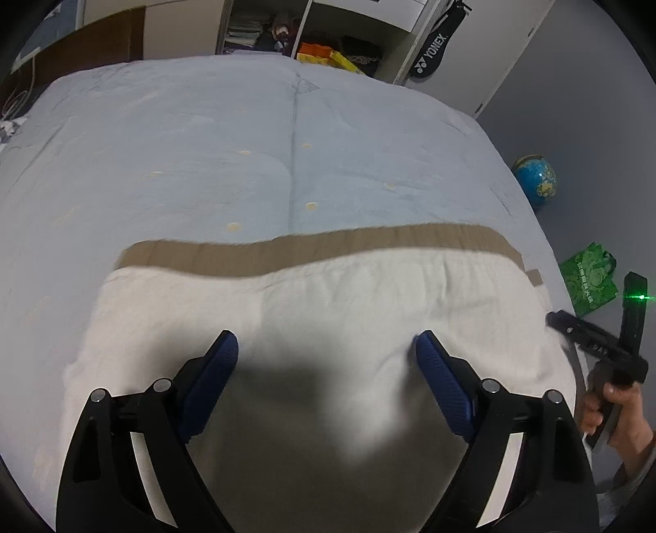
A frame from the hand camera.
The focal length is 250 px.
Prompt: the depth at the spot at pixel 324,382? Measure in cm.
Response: Approx. 11.3cm

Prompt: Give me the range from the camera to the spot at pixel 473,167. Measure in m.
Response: Approx. 0.510m

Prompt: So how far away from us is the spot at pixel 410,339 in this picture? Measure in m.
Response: Approx. 0.124m

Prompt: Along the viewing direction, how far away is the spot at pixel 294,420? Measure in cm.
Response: Approx. 10.3cm

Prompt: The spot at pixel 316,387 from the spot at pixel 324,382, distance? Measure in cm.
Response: Approx. 0.4cm

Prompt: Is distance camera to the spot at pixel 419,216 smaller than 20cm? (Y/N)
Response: N

